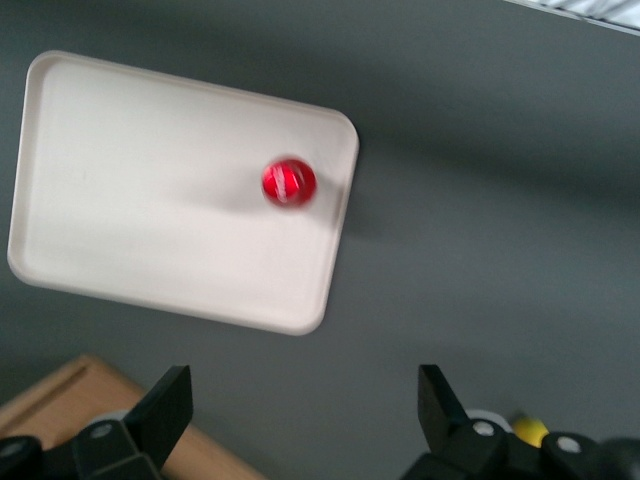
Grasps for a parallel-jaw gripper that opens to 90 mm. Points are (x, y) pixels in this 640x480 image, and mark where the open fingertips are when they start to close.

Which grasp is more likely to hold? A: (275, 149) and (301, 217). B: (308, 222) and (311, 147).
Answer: A

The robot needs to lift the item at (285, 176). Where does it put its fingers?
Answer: [[277, 215], [302, 151]]

